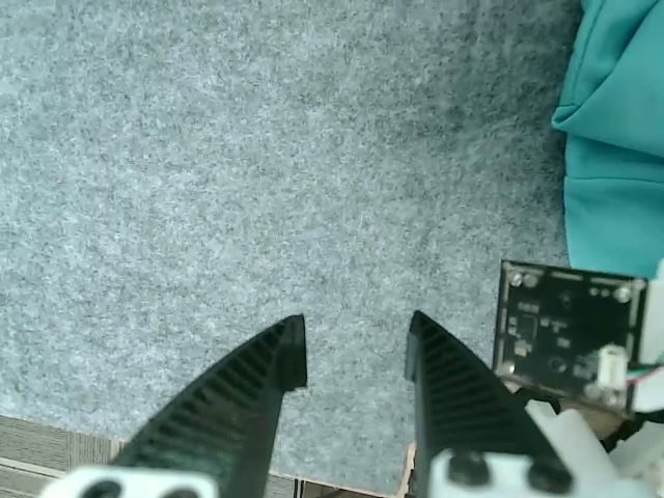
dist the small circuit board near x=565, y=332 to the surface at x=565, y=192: 9.2 cm
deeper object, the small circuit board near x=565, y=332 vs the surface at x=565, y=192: the surface at x=565, y=192
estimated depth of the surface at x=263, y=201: 21.8 cm
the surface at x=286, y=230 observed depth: 22.0 cm
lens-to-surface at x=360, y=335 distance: 23.2 cm
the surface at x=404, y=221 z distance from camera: 21.3 cm
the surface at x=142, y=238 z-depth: 23.0 cm
